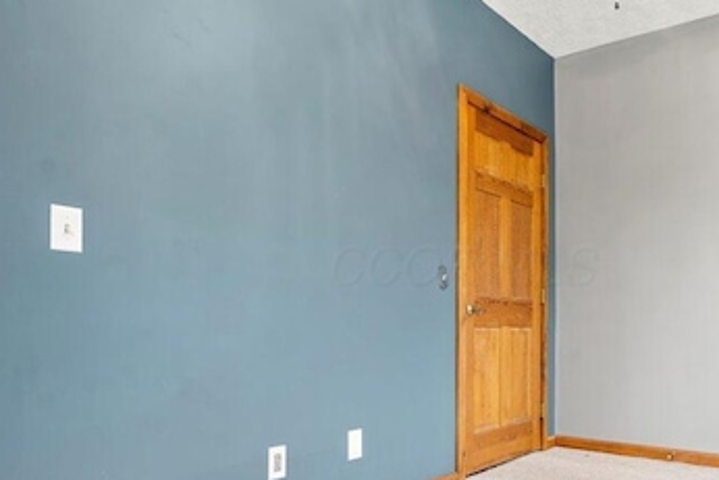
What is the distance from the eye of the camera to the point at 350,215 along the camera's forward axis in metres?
2.66

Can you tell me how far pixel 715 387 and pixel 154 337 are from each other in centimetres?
290

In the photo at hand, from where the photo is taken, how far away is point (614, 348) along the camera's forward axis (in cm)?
369

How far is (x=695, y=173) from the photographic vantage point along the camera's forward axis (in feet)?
11.4

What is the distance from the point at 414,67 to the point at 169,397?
181 cm

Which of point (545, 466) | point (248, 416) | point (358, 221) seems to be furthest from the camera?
point (545, 466)

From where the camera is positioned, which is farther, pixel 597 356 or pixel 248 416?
pixel 597 356

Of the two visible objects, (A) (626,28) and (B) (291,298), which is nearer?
(B) (291,298)

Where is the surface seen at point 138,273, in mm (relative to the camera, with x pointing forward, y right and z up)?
(2008, -630, -101)

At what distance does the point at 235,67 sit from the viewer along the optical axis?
2305 millimetres

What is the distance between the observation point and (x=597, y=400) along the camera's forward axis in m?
3.73

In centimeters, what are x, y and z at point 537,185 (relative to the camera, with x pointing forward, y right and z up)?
(391, 111, 34)

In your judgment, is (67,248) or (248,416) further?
(248,416)

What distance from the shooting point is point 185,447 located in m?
2.07

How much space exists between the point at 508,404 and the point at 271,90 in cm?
218

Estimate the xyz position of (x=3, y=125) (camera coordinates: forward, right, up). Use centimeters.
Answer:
(178, -87, 28)

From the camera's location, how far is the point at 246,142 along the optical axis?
91.0 inches

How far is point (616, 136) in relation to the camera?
150 inches

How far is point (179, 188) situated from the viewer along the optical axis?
2.12 metres

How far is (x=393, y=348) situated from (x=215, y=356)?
0.91 meters

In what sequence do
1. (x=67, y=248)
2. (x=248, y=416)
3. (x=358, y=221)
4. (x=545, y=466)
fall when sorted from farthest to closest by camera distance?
(x=545, y=466) → (x=358, y=221) → (x=248, y=416) → (x=67, y=248)

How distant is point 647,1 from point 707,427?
237 centimetres

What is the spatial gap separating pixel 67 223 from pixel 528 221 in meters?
2.66
